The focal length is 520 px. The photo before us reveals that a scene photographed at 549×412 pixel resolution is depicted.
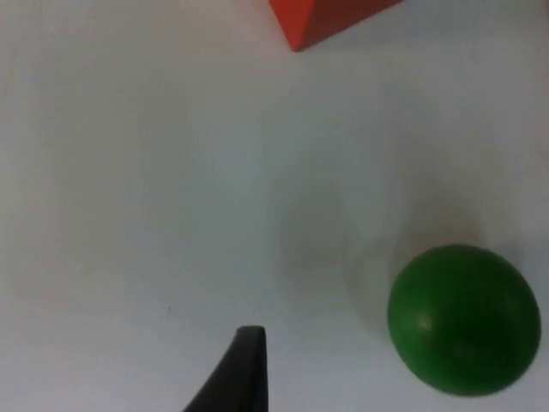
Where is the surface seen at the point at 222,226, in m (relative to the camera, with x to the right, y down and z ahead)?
(-0.019, 0.004, 0.181)

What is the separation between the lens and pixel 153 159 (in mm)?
180

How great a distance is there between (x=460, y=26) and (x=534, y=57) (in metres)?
0.029

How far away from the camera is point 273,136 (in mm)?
182

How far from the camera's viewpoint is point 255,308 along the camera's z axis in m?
0.181

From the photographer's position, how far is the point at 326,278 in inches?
7.18

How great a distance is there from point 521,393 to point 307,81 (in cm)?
13.2

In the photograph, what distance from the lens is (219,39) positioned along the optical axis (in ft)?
0.597

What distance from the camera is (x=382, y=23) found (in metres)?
0.186

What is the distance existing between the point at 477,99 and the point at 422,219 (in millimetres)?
47

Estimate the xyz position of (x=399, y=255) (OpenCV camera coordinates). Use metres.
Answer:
(0.043, 0.014, 0.184)

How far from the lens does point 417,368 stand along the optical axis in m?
0.153

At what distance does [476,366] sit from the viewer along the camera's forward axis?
0.473 ft

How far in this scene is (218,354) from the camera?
99mm

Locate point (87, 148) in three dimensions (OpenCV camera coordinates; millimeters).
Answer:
(-64, -22, 178)

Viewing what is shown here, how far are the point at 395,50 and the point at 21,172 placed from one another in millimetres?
134

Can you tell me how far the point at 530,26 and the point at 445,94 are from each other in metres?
0.040

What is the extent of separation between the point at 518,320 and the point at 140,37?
14.8 centimetres
